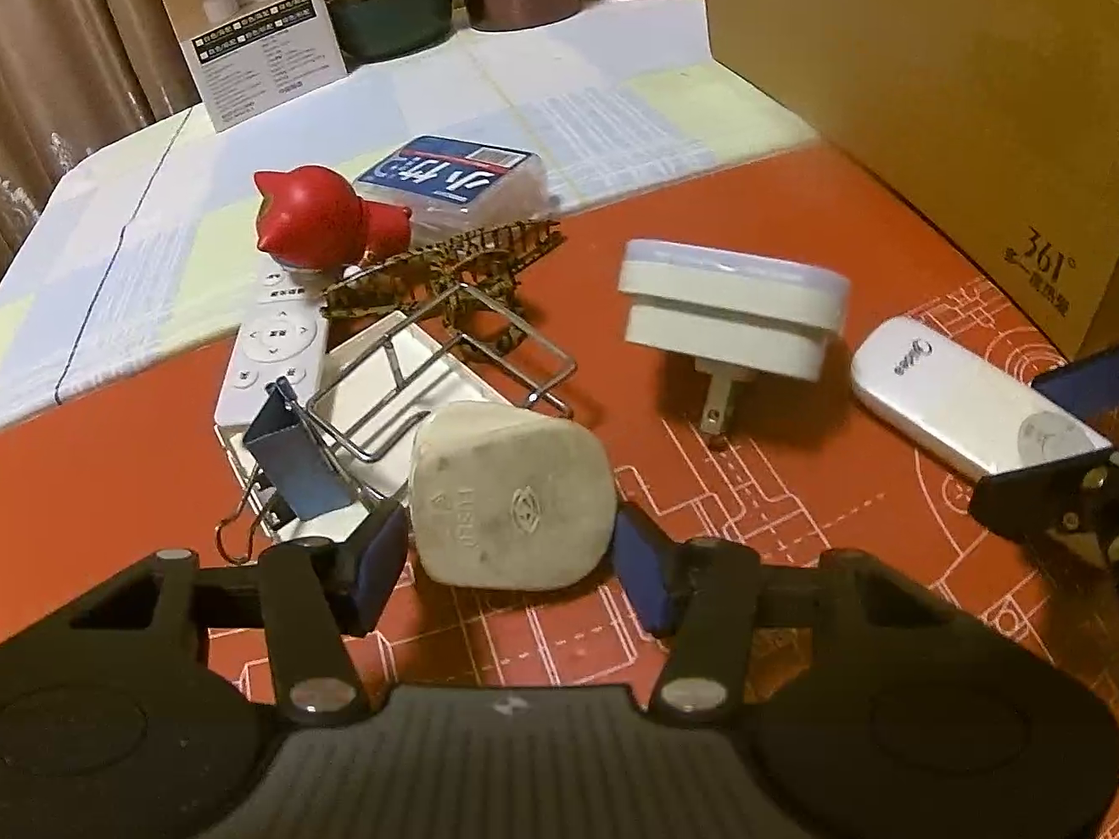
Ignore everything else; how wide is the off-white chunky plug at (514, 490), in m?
0.048 meters.

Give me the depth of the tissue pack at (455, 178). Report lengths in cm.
27.2 centimeters.

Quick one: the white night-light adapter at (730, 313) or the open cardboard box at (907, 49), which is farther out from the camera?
The open cardboard box.

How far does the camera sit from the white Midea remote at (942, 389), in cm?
16.1 centimeters.

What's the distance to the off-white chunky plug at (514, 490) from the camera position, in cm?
14.0 centimeters.

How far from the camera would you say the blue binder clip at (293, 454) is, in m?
0.175 meters.

